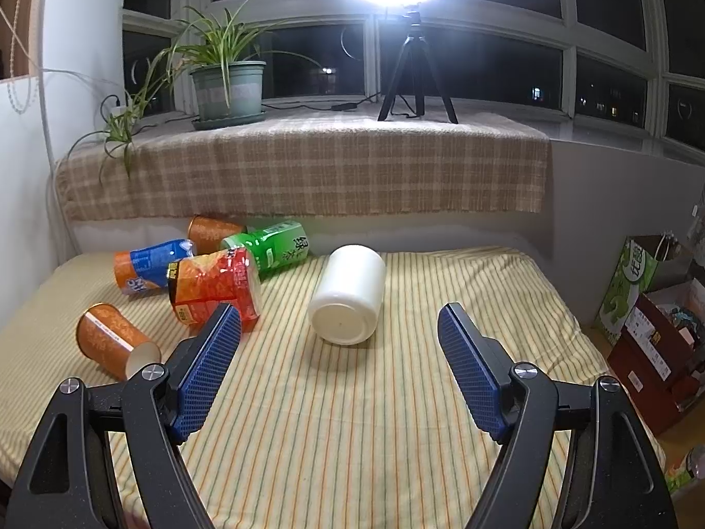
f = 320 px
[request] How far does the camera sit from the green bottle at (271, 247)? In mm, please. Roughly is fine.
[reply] 420
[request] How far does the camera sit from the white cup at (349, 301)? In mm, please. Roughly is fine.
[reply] 287
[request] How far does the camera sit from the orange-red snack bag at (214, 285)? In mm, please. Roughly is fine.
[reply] 305
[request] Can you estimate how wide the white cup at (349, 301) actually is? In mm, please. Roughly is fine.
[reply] 67
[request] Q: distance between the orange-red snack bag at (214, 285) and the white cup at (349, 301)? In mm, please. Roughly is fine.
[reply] 138
